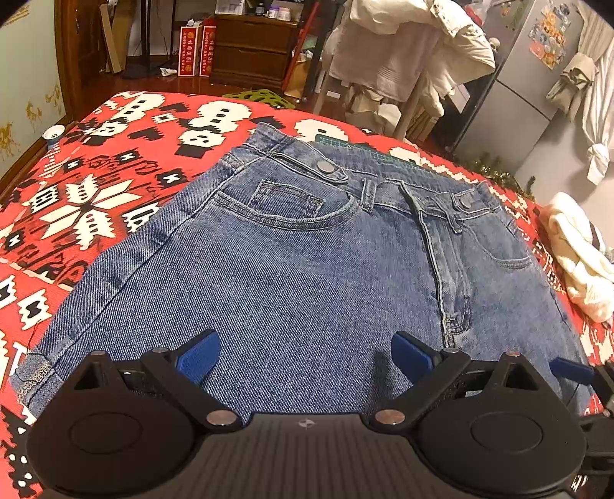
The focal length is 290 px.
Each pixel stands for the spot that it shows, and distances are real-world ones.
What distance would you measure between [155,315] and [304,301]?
0.308 feet

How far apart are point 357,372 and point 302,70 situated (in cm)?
168.2

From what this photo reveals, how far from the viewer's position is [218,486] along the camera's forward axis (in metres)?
0.039

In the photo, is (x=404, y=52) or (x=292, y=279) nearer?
(x=292, y=279)

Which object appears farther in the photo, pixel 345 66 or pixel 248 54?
pixel 248 54

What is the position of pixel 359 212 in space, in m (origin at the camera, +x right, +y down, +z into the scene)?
(0.044, -0.046, 0.232)

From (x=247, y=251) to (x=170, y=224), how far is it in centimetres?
6.3

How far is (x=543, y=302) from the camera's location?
0.245 meters

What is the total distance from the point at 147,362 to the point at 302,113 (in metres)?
0.375

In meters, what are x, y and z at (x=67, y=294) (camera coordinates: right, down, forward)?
(-0.168, 0.019, 0.148)

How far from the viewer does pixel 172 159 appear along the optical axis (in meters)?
0.246

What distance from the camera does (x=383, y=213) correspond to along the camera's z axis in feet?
0.816

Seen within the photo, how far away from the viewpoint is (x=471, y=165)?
1386 millimetres

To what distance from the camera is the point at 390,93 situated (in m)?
0.810

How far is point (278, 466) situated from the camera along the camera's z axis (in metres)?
0.046

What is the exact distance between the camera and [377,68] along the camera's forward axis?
2.523 ft

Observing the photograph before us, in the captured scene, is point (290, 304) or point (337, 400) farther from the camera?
point (290, 304)

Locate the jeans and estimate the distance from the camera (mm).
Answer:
(307, 246), 206 mm
